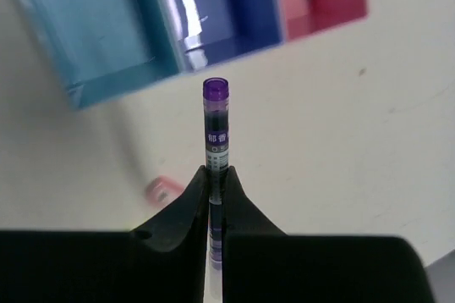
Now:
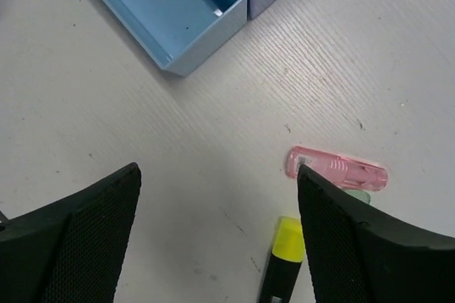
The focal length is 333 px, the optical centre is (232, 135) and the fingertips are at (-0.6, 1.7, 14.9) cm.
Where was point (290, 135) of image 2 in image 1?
[162, 167]
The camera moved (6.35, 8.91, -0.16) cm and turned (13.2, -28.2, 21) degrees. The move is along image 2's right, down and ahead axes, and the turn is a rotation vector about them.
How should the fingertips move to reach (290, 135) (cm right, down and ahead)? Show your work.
Match in image 1: (162, 167)
Lens distortion: small
With the camera's turn undone = (162, 167) rotated by (-13.2, 28.2, -21) degrees = (361, 243)
Disparity in y = 243 - 135 = 108 px
Pixels from centre = 243 - 135 = 108 px
Depth = (focal length * move down - pixels from centre * move ahead) / disparity = (333 * 8.91 - 108 * (-0.16)) / 108 = (2967.03 - (-17.28)) / 108 = 2984.31 / 108 = 27.6 cm
Right of the camera = (x - centre x) * depth / focal length = (290 - 232) * 27.6 / 333 = 4.8 cm
Down from the camera = (y - centre y) * depth / focal length = (135 - 135) * 27.6 / 333 = 0.0 cm
Offset = (right, down, depth) - fingertips = (4.8, 0.0, 27.6) - (-0.6, 1.7, 14.9) = (5.4, -1.7, 12.7) cm
Between the fingers? no
